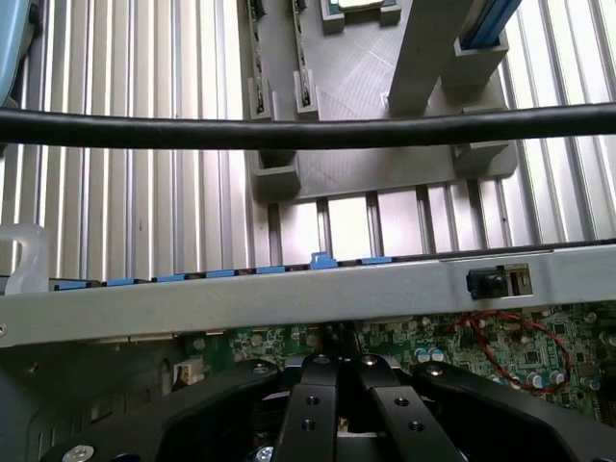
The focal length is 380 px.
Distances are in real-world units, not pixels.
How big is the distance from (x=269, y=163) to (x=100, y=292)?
18.1 centimetres

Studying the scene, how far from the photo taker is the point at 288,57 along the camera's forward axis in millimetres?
317

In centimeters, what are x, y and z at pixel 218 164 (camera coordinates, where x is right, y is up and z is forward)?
(-7.4, 5.9, 31.2)

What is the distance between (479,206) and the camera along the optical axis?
29.3 centimetres

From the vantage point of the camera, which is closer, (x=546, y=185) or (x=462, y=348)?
(x=462, y=348)

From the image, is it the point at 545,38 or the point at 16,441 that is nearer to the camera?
the point at 16,441

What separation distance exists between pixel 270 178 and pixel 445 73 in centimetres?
15.7

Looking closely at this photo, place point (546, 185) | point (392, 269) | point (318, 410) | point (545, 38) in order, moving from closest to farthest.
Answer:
point (318, 410) → point (392, 269) → point (546, 185) → point (545, 38)

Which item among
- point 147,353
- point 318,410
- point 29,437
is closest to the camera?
point 318,410

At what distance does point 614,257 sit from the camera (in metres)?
0.12

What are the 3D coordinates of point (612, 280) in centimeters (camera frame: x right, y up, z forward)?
(9.4, -1.4, 11.5)

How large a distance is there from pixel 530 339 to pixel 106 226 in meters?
0.33

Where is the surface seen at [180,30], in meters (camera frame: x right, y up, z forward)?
(-0.114, 0.184, 0.337)

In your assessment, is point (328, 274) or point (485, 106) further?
point (485, 106)

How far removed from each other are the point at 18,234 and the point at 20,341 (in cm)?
6.5

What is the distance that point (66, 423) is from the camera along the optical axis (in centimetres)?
16.2

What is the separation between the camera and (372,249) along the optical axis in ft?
0.96

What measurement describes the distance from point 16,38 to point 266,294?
0.36 m

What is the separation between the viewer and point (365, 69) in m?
0.31

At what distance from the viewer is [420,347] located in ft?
0.85

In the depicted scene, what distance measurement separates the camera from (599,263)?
116mm

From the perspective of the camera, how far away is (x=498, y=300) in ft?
0.39

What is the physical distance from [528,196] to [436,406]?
0.24 m
